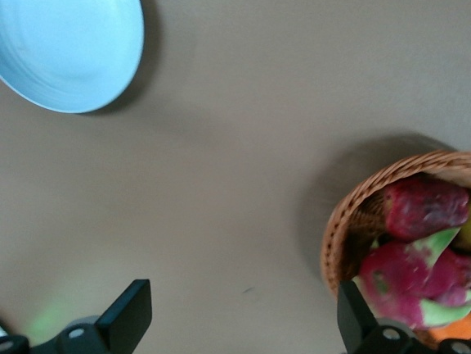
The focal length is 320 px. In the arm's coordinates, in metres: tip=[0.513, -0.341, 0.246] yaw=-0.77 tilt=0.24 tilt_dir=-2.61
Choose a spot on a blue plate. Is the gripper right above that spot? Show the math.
Blue plate: pixel (71, 32)
Where the gripper would land: (268, 165)
Error right in the picture: about -0.222 m
Error up in the picture: about 0.158 m
Picture right, in the arm's axes = (cos(yaw), sin(yaw)) = (cos(-0.77), sin(-0.77)) = (0.718, -0.696)
Picture up, in the arm's axes = (-sin(yaw), cos(yaw)) = (0.696, 0.718)
Move = error right * picture right + error up * picture up = -0.222 * (0.718, -0.696) + 0.158 * (0.696, 0.718) = (-0.049, 0.268) m
Goal = tip + move = (0.513, -0.341) + (-0.049, 0.268) = (0.464, -0.073) m
Distance to move = sqrt((-0.049)^2 + 0.268^2) = 0.272 m
Lined up (within 0.02 m)? 0.272 >= 0.02, so no
